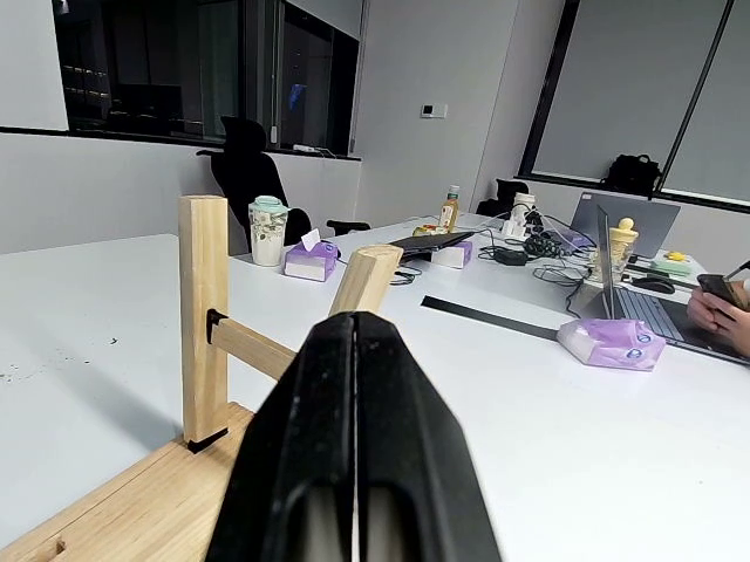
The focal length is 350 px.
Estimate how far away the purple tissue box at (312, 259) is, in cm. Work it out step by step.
Actual span ≈ 10.4 cm
Endpoints: (286, 256), (335, 263)
Span in pixels = √((335 - 286)² + (263 - 256)²) = 49 px
Distance = focal length × actual span / span in pixels = 350 × 10.4 / 49 = 74.3 cm
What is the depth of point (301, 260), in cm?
75.3
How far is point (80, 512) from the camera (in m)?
0.25
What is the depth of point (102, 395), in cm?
38.5
